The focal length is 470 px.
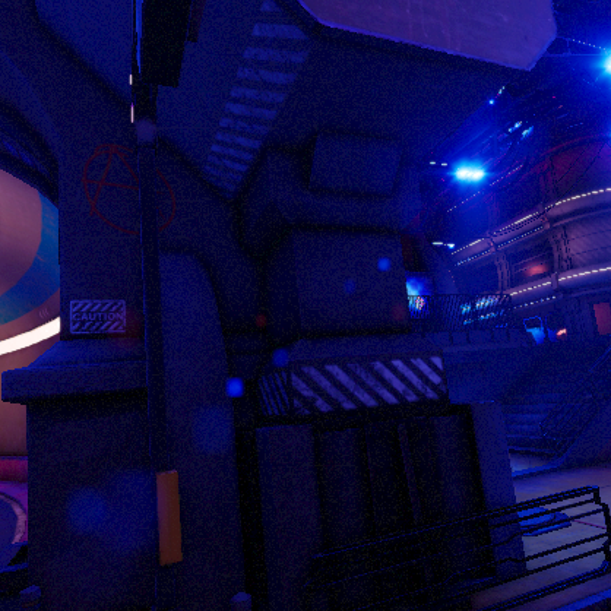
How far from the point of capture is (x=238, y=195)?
31.4 feet

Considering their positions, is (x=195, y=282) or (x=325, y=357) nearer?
(x=325, y=357)

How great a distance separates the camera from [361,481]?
667 cm

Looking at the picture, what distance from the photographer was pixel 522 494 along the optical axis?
465 inches

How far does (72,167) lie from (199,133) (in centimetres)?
251

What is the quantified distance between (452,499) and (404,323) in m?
2.99

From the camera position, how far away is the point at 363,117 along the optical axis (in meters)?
7.24

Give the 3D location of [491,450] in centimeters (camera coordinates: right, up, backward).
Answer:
(301, -235, -738)

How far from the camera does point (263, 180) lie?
8.00 meters

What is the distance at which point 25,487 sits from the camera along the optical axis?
23517 millimetres

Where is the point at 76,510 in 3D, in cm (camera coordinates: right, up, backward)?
(-361, -326, -745)

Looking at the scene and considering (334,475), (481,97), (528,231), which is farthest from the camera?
(528,231)

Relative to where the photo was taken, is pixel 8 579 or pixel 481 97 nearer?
pixel 481 97

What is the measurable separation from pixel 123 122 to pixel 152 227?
199 inches

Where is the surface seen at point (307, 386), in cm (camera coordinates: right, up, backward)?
(4, -126, -720)

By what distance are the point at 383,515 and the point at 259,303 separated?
15.8 ft

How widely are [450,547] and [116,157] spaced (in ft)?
29.9

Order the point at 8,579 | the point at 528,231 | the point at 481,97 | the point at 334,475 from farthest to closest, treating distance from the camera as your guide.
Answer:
the point at 528,231 > the point at 8,579 > the point at 481,97 > the point at 334,475

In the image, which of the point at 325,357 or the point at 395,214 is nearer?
the point at 325,357

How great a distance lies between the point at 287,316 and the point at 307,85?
370 cm

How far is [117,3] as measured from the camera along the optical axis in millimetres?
7361

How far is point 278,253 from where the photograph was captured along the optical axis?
341 inches

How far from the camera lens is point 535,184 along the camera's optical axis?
104ft
